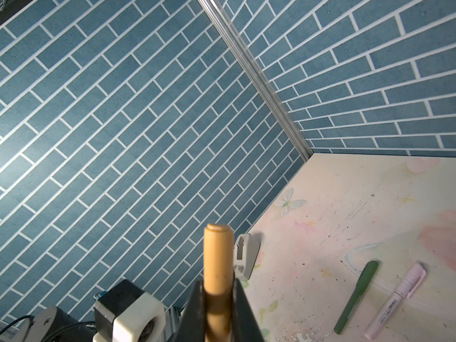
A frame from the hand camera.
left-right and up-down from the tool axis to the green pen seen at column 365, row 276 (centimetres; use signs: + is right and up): [+27.7, -22.0]
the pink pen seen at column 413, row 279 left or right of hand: right
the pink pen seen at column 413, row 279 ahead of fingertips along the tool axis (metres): 0.142
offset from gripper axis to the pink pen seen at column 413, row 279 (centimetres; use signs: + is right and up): [+32.0, -18.5]
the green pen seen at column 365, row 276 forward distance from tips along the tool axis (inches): 6.9
